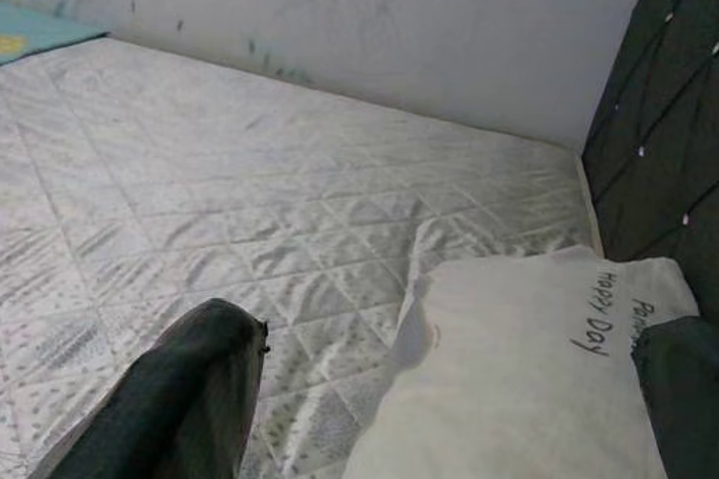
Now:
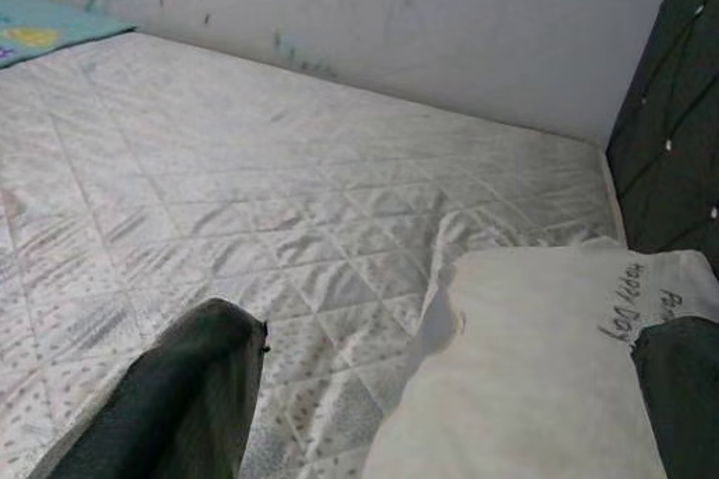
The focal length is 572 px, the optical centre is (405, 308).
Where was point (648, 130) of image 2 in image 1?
[622, 135]
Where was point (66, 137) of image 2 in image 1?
[34, 147]
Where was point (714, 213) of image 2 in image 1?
[685, 220]
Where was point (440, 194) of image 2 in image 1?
[417, 201]
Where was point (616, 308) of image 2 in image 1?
[589, 319]
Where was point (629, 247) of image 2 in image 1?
[604, 254]
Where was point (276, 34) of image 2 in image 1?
[250, 39]
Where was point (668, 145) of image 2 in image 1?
[641, 151]
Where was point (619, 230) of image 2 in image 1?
[595, 236]
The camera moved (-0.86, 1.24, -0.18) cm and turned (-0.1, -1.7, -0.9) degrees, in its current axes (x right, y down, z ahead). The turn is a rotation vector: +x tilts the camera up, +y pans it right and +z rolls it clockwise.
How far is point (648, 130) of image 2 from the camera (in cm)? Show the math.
Match in image 1: (622, 135)
Lens distortion: small
With the camera's turn undone = (622, 135) rotated by (0.1, 1.7, 0.9) degrees = (645, 135)
Disparity in y = 135 − 130 = 5 px, too small to triangulate
Depth ≈ 103.9 cm
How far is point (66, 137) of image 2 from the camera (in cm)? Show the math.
Match in image 1: (34, 147)
Lens distortion: small
With the camera's turn undone = (34, 147) rotated by (0.1, 1.7, 0.9) degrees = (60, 143)
Disparity in x = 60 − 66 = -6 px, too small to triangulate
Depth ≈ 96.5 cm
